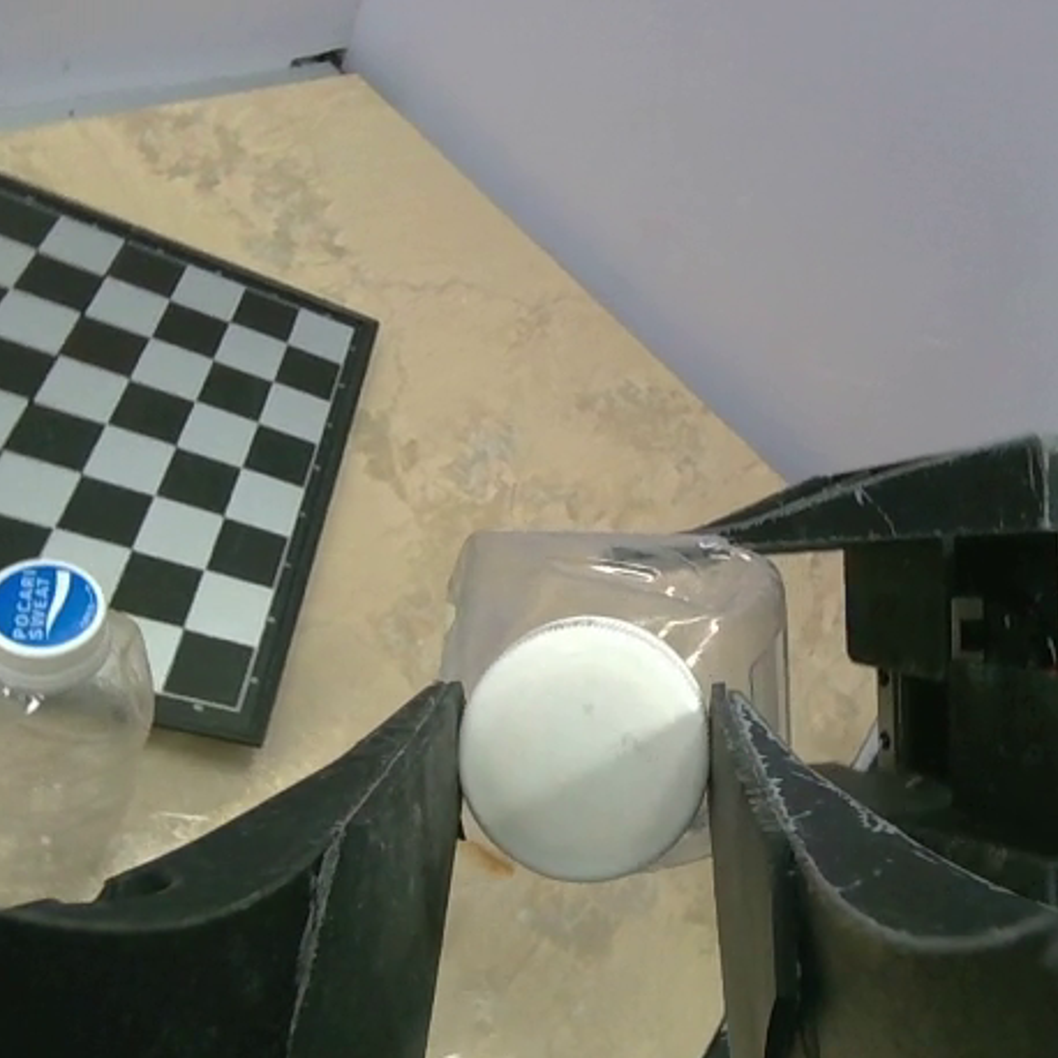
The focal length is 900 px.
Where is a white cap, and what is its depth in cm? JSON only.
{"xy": [585, 721], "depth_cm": 13.6}
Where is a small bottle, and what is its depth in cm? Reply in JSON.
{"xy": [42, 710], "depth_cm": 25.3}
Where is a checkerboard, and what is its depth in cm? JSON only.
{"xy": [114, 403], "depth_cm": 48.9}
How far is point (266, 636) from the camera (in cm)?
46.2
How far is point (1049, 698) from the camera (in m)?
0.206
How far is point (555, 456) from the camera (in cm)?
66.6
